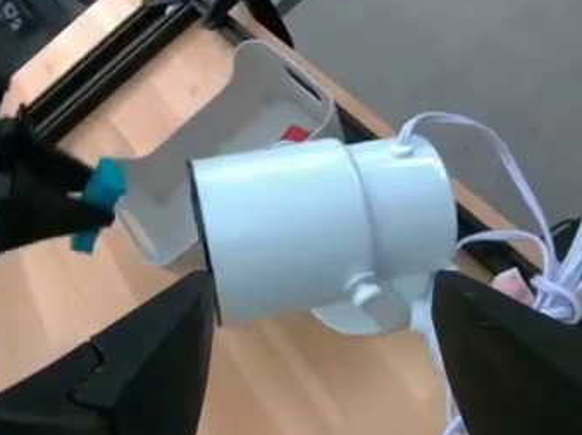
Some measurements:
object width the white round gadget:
6 inches
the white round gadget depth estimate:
12 inches
